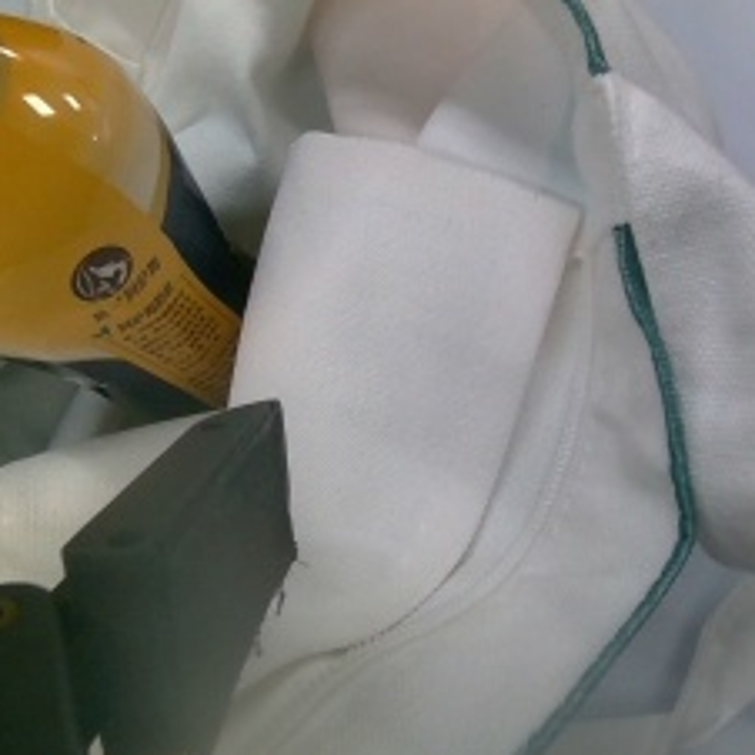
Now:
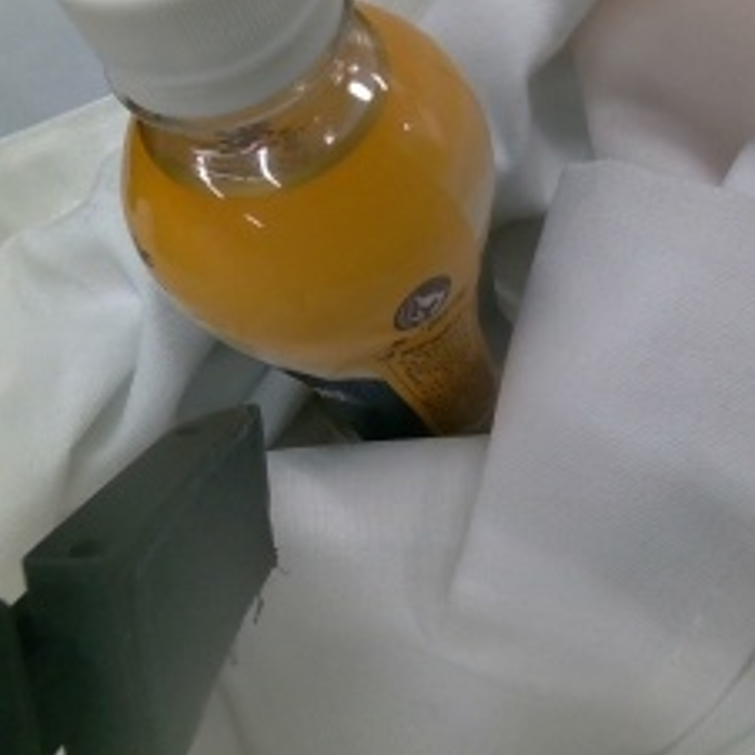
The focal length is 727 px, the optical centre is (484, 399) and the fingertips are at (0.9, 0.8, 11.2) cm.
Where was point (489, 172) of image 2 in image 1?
[154, 149]
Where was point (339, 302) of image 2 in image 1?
[11, 280]
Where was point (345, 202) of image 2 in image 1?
out of view
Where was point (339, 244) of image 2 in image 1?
out of view
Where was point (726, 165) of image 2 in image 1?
[421, 125]
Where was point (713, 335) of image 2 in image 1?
[401, 273]
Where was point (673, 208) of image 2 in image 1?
[358, 167]
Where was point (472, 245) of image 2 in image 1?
[143, 216]
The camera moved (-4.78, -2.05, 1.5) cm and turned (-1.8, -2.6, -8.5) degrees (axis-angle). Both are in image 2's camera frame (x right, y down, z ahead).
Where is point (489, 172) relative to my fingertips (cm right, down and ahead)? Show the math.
Same point in image 1: (154, 149)
Lens distortion: small
With the camera's turn undone = (154, 149) rotated by (1.8, 2.6, 8.5) degrees = (231, 84)
Shift in x = 231 − 489 = -258 px
Pixels from centre = 231 − 484 = -253 px
Depth = (focal length × move right − pixels from centre × move ahead) ÷ shift = (727 × (-4.78) − (-253) × 1.5) ÷ (-258) = (-3475.06 − (-379.5)) ÷ (-258) = -3095.56 ÷ (-258) = 12.0 cm
Right of the camera = (x − centre x) × depth ÷ focal length = (489 − 484) × 12.0 ÷ 727 = 0.1 cm
Down from the camera = (y − centre y) × depth ÷ focal length = (172 − 399) × 12.0 ÷ 727 = -3.7 cm
From the fingertips = (right, down, depth) − fingertips = (0.1, -3.7, 12.0) − (0.9, 0.8, 11.2) = (-0.8, -4.5, 0.8) cm
If I closed now, would that point be between the fingertips? no
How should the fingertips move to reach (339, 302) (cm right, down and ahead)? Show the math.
Same point in image 1: (11, 280)
Lens distortion: small
With the camera's turn undone = (11, 280) rotated by (1.8, 2.6, 8.5) degrees = (77, 195)
Shift in x = 77 − 339 = -262 px
Pixels from centre = 77 − 484 = -407 px
Depth = (focal length × move right − pixels from centre × move ahead) ÷ shift = (727 × (-4.78) − (-407) × 1.5) ÷ (-262) = (-3475.06 − (-610.5)) ÷ (-262) = -2864.56 ÷ (-262) = 10.9 cm
Right of the camera = (x − centre x) × depth ÷ focal length = (339 − 484) × 10.9 ÷ 727 = -2.2 cm
Down from the camera = (y − centre y) × depth ÷ focal length = (302 − 399) × 10.9 ÷ 727 = -1.5 cm
From the fingertips = (right, down, depth) − fingertips = (-2.2, -1.5, 10.9) − (0.9, 0.8, 11.2) = (-3.1, -2.3, -0.3) cm
If I closed now, would that point be between the fingertips? no
